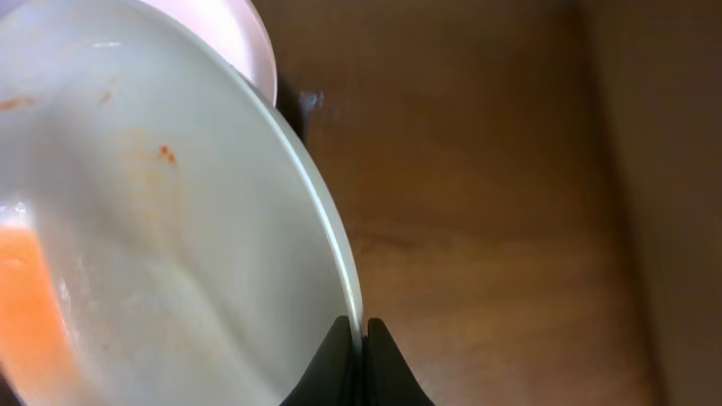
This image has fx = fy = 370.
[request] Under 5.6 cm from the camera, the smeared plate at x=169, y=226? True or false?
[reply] False.
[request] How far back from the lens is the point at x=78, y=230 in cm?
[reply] 15.0 cm.
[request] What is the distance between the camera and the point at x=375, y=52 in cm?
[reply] 39.3 cm.
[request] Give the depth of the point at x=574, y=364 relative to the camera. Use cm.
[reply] 43.0 cm.
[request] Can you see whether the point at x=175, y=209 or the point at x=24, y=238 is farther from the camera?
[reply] The point at x=24, y=238.
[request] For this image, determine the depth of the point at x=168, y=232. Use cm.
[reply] 13.6 cm.
